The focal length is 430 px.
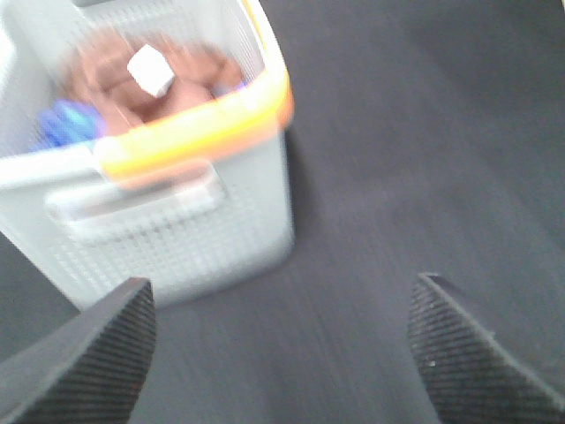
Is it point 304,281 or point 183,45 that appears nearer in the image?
point 304,281

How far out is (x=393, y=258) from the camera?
0.426m

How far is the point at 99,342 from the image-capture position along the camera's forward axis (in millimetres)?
87

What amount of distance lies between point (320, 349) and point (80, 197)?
229 mm

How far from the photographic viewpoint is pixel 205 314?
1.346 ft

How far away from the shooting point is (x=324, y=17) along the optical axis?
74.3 cm

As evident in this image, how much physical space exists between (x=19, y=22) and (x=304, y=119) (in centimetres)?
36.2

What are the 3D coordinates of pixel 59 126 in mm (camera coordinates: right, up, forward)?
(-243, 72, 483)

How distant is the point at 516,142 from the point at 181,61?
1.361ft

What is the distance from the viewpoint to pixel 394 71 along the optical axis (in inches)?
24.58

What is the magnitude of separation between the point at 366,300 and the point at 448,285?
30.3 centimetres

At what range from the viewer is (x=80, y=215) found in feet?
1.071

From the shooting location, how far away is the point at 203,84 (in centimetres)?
55.1

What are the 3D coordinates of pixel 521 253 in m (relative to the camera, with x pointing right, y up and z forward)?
(0.227, -0.057, 0.415)

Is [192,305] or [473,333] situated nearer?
[473,333]

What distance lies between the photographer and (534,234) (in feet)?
1.398

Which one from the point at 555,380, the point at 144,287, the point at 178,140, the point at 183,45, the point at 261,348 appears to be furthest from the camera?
the point at 183,45
